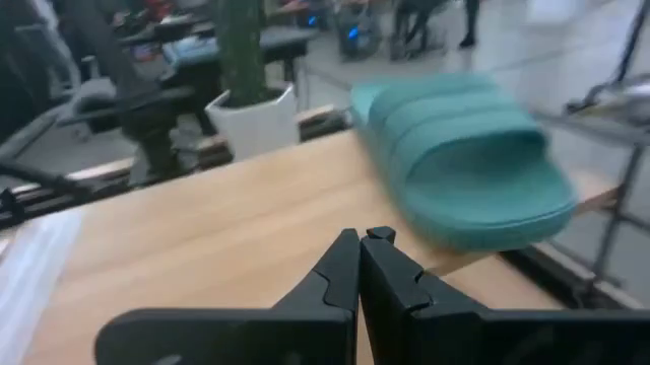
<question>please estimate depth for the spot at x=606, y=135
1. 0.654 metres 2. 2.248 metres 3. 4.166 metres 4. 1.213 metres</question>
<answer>2</answer>
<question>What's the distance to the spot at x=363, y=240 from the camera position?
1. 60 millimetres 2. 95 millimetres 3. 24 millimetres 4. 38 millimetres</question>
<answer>2</answer>
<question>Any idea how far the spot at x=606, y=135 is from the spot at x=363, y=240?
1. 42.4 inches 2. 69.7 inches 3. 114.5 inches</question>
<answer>3</answer>
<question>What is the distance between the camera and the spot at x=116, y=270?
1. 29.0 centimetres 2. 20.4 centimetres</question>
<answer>2</answer>
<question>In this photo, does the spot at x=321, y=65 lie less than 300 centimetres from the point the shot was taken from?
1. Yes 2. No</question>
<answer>2</answer>
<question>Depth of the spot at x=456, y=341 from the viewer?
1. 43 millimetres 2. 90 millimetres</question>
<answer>1</answer>
